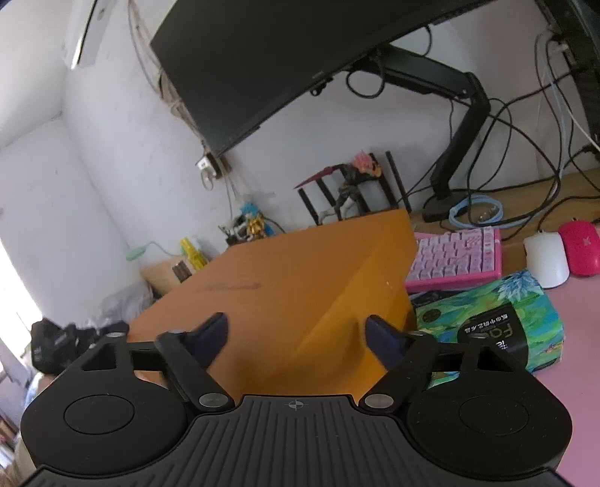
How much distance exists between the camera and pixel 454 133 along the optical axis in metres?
0.489

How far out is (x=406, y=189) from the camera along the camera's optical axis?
636 millimetres

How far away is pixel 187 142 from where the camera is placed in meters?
1.008

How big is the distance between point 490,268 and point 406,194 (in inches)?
13.57

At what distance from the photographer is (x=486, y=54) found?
351 mm

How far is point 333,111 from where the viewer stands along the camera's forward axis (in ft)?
2.063

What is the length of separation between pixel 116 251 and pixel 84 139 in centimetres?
110.1

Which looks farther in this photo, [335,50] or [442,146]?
[442,146]

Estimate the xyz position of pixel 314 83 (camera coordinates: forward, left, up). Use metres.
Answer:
(0.366, -0.027, 0.248)

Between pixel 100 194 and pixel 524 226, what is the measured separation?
9.516 feet

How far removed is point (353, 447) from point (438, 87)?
0.549 meters

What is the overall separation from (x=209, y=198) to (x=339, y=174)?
24.97 inches

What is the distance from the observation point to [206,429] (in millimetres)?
46

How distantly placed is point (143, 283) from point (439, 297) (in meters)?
2.539

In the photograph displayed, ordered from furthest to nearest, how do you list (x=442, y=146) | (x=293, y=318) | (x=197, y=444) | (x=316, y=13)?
(x=442, y=146)
(x=316, y=13)
(x=293, y=318)
(x=197, y=444)

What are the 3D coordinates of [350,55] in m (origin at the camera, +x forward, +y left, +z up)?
(0.312, -0.074, 0.267)

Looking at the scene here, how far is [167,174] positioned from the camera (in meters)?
1.220

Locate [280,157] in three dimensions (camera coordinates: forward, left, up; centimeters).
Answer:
(80.4, 4.7, 27.7)

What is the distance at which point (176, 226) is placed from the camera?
145.9 cm

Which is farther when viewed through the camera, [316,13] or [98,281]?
[98,281]

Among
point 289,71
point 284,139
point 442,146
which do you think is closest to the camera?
point 289,71

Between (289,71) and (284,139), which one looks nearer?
(289,71)

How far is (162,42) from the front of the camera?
44.3 centimetres
